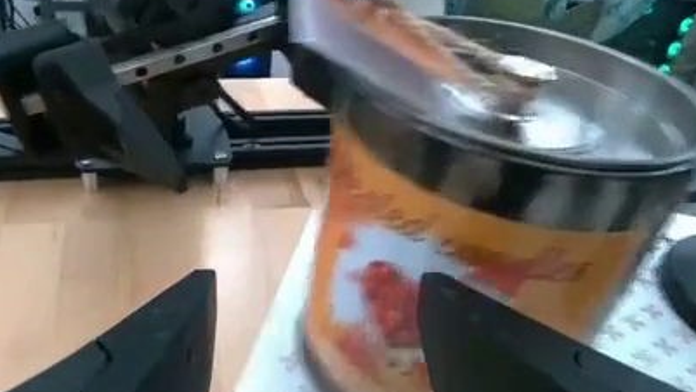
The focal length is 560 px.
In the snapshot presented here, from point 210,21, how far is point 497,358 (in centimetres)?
23.6

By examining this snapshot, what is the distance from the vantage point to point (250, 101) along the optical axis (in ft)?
1.93

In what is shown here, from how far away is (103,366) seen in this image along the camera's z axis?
64mm

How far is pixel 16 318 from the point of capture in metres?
0.32

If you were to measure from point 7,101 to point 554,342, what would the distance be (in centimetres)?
23.5

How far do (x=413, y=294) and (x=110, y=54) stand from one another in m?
0.19

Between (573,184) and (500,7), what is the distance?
0.28 metres

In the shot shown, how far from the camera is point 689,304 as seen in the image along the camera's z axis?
0.679 ft

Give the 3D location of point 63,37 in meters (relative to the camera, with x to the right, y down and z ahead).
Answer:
(-0.121, -0.068, 0.226)

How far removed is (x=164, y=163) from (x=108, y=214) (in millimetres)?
220

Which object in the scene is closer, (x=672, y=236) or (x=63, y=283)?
(x=672, y=236)

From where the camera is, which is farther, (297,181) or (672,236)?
(297,181)

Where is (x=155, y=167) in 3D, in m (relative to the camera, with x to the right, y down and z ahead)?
(-0.078, -0.012, 0.220)

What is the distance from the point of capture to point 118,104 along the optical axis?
0.727 feet

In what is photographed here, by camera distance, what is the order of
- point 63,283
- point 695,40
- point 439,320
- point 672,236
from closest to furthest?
point 439,320, point 672,236, point 63,283, point 695,40

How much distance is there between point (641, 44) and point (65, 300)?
3401 millimetres

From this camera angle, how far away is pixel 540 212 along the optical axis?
12.1cm

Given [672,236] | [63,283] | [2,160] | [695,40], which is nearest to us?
[672,236]

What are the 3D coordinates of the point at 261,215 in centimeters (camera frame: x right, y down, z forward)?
(-6.9, 1.6, 43.7)

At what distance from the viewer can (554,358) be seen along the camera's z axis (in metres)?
0.07

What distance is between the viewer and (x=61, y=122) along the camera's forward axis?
23.4cm

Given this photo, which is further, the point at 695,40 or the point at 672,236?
the point at 695,40

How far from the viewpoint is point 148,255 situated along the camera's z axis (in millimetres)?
380
